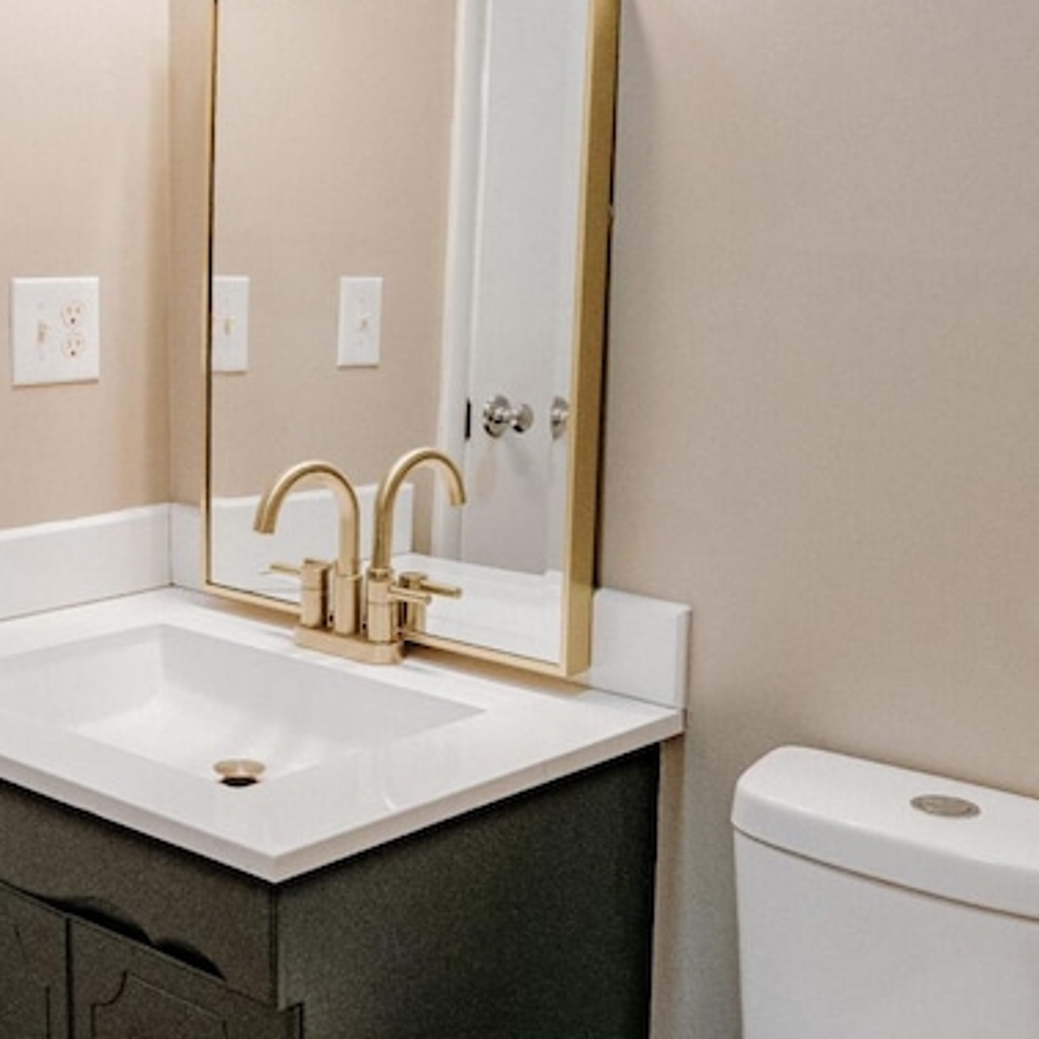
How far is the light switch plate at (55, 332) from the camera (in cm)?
211.1
